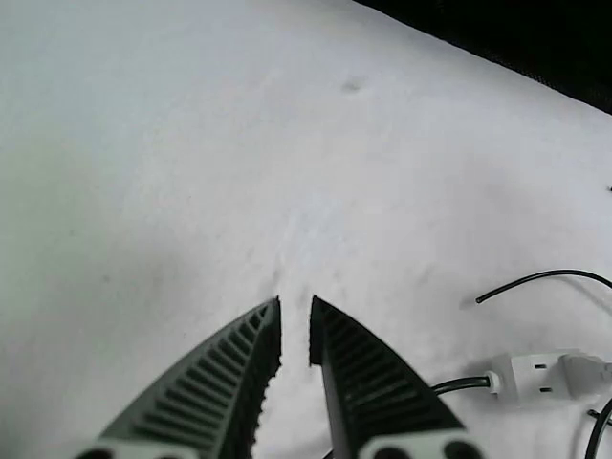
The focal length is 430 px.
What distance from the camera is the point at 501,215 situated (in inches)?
11.96

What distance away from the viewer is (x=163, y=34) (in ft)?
1.194

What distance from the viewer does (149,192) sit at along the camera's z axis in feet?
0.927

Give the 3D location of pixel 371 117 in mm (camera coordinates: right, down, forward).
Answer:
(51, -90, 340)

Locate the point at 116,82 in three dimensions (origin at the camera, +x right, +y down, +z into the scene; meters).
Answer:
(-0.145, -0.113, 0.330)

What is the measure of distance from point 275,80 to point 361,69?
76mm

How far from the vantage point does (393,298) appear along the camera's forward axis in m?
0.263

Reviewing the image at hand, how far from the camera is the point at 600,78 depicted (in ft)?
1.269

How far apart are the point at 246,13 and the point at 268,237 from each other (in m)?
0.233

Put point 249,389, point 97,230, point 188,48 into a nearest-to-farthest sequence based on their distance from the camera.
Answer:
point 249,389, point 97,230, point 188,48

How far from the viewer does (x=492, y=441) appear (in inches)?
8.94

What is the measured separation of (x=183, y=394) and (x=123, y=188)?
22.3 cm

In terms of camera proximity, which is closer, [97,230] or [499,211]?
[97,230]

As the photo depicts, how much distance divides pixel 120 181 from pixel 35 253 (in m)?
0.066

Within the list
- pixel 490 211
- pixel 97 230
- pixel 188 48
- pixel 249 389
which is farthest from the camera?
pixel 188 48

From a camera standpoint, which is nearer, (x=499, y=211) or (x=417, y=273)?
(x=417, y=273)

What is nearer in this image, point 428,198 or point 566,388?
point 566,388

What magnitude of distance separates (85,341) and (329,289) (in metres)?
0.137

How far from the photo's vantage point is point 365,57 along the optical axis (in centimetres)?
37.7

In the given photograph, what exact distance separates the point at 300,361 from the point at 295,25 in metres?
0.299

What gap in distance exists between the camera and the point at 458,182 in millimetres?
316

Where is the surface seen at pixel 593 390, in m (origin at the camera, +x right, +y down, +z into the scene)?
(0.146, 0.081, 0.219)

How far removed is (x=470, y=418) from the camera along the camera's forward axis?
23.2 cm
